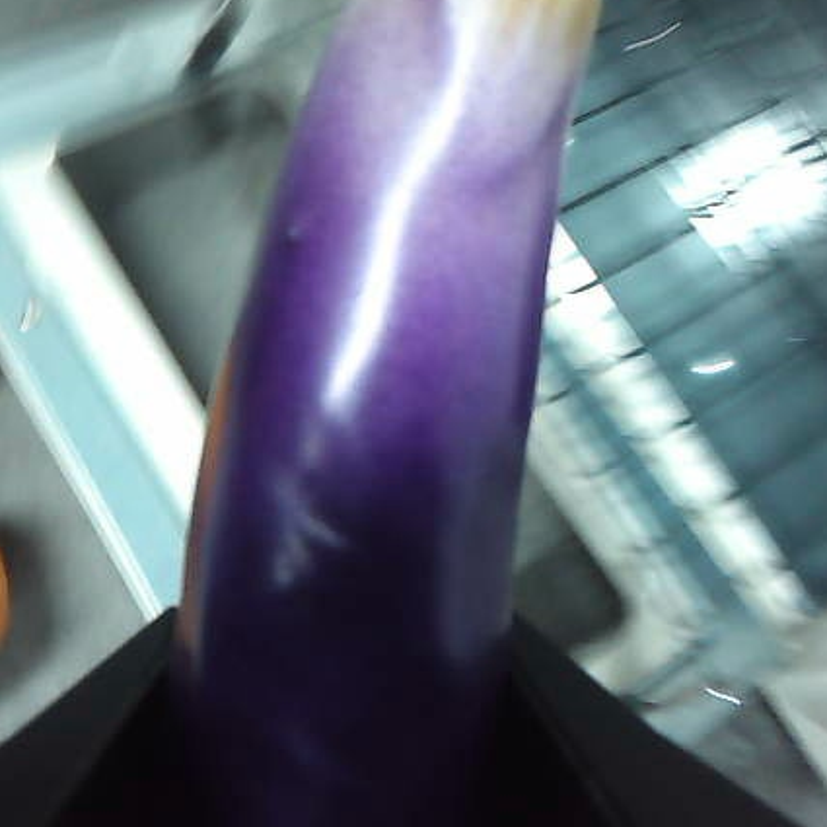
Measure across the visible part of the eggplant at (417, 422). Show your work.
Actual size ≈ 3.1 cm
Endpoints: (219, 397), (526, 436)
Size in pixels = √((526 - 219)² + (436 - 397)²) = 309 px
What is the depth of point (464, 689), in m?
0.082
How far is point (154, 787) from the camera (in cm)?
9.5
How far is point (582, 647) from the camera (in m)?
0.302
